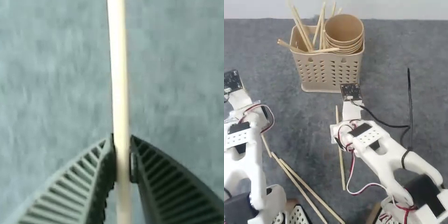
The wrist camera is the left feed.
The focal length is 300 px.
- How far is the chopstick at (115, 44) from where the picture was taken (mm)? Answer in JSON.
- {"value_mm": 110}
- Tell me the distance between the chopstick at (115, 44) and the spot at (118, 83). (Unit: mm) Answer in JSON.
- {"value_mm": 15}
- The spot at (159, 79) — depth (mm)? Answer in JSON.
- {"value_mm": 177}
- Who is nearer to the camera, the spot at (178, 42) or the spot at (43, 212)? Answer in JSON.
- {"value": "spot at (43, 212)"}
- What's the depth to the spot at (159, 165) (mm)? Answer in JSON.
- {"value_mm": 106}
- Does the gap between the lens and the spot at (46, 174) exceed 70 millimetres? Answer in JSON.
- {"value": true}
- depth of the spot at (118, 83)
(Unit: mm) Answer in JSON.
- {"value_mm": 115}
